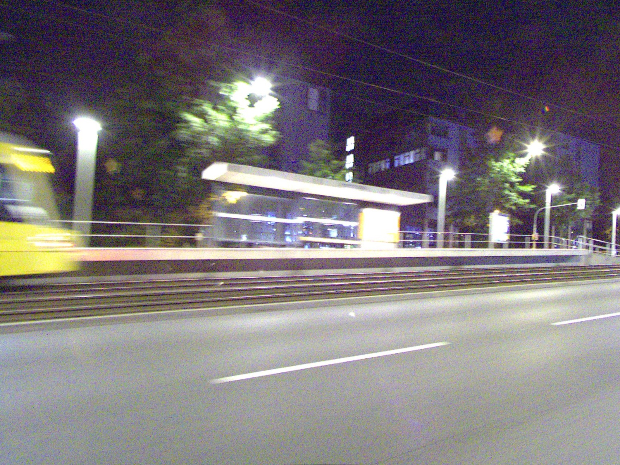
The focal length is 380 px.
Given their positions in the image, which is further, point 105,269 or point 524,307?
point 105,269

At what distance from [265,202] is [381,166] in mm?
26624

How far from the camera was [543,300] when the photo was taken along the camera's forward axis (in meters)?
8.55

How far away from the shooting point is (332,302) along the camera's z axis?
7.94m

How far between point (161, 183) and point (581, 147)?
78.1m

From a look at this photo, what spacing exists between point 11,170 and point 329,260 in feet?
36.9

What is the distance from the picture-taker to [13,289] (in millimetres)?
9480

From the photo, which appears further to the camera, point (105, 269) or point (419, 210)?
point (419, 210)

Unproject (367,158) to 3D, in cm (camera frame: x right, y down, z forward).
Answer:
(1027, -1270, 6755)

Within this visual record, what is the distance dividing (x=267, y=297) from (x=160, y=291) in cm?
258

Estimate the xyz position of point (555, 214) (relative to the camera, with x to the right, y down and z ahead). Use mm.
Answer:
(31702, -2276, 47802)

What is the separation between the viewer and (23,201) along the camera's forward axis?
9440 mm

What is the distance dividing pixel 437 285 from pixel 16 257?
35.0 feet

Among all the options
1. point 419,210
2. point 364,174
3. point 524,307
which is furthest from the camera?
point 364,174

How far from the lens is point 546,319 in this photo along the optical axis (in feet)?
21.6

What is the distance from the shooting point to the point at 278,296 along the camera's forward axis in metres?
8.74

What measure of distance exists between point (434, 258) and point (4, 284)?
17.4m

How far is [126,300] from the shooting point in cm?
735

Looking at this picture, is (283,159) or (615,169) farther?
(615,169)

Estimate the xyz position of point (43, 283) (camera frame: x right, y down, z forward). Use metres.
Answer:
(-7.40, 1.36, 10.97)

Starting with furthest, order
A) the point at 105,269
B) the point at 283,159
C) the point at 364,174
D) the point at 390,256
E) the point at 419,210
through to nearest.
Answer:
the point at 364,174 → the point at 419,210 → the point at 283,159 → the point at 390,256 → the point at 105,269

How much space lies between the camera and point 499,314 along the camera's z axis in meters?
6.99

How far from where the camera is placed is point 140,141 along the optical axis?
23730mm
